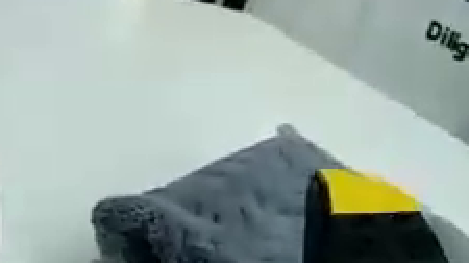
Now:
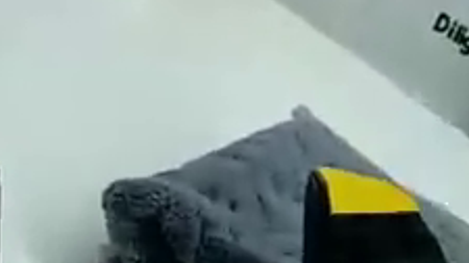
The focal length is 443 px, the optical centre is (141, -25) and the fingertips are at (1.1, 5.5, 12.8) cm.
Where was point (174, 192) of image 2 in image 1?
[157, 207]
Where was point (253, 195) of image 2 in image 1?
[235, 207]
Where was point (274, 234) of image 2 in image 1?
[255, 243]
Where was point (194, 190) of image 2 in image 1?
[178, 206]
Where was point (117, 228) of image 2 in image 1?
[106, 241]
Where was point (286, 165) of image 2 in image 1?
[268, 180]
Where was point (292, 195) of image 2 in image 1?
[276, 206]
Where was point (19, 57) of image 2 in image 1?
[10, 88]
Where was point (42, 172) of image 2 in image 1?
[37, 194]
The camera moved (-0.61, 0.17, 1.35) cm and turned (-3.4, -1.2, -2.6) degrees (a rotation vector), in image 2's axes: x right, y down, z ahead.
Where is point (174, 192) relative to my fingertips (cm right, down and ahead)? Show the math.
Match in image 1: (157, 207)
Lens distortion: too large to triangulate
Estimated depth ≈ 14.3 cm
Right of the camera ≈ 1.2 cm
Down from the camera ≈ 7.7 cm
Offset = (right, down, depth) - fingertips = (1.2, 7.7, 14.3) - (1.1, 5.5, 12.8) = (0.1, 2.2, 1.5) cm
Between the fingers? no
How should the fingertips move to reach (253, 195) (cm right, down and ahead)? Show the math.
Match in image 1: (235, 207)
Lens distortion: too large to triangulate
Estimated depth ≈ 16.8 cm
Right of the camera ≈ 4.8 cm
Down from the camera ≈ 9.4 cm
Offset = (right, down, depth) - fingertips = (4.8, 9.4, 16.8) - (1.1, 5.5, 12.8) = (3.7, 3.9, 4.0) cm
Between the fingers? no
